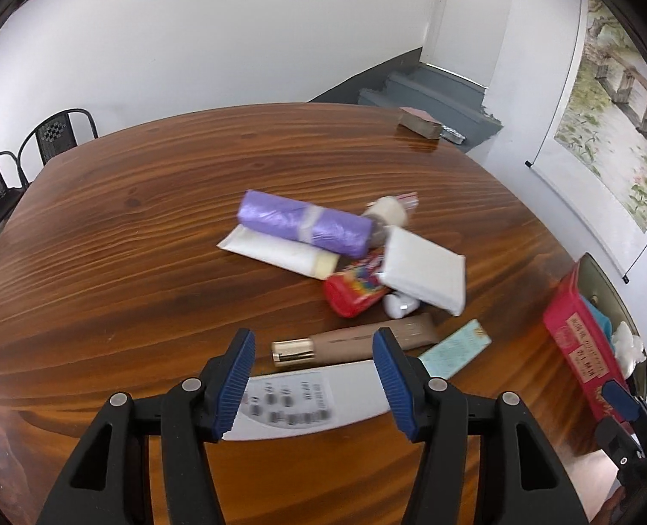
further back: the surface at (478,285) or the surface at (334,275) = The surface at (478,285)
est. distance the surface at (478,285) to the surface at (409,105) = 1.709 metres
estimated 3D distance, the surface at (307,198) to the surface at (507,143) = 1.431 metres
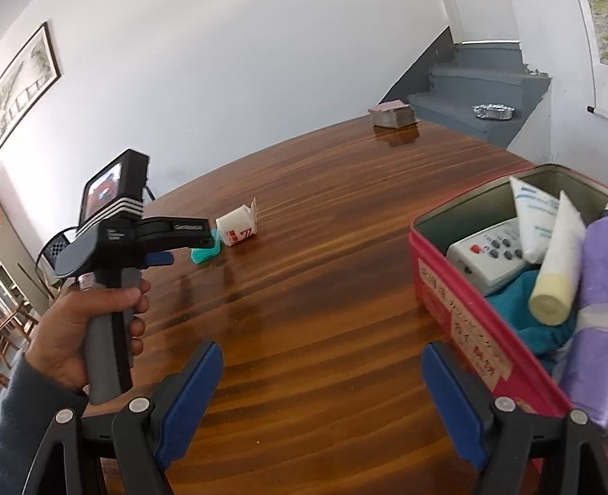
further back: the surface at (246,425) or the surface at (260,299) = The surface at (260,299)
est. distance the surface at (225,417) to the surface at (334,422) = 0.077 metres
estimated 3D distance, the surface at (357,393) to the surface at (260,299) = 0.132 metres
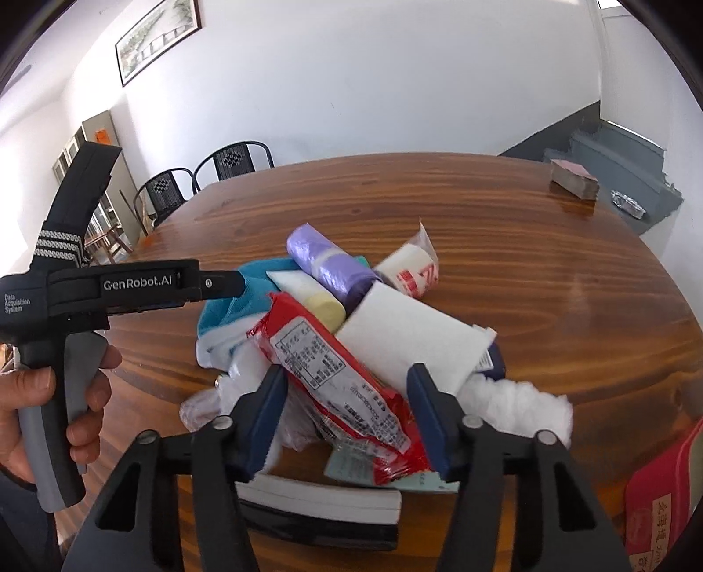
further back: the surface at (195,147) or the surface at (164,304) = The surface at (195,147)
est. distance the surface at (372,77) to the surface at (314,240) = 1.635 metres
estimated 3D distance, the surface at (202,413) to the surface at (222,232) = 0.332 metres
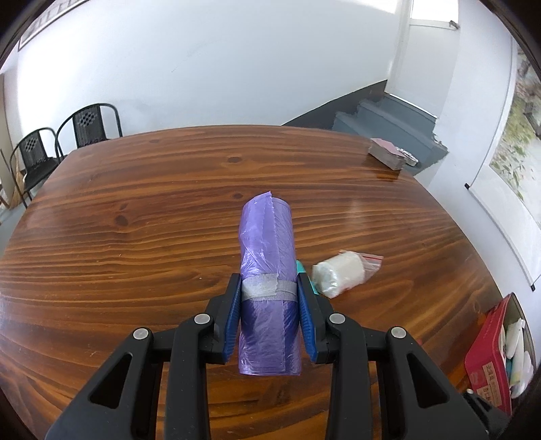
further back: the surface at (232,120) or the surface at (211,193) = The surface at (232,120)
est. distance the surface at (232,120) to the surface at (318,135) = 1.239 metres
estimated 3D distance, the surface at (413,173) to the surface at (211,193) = 1.297 metres
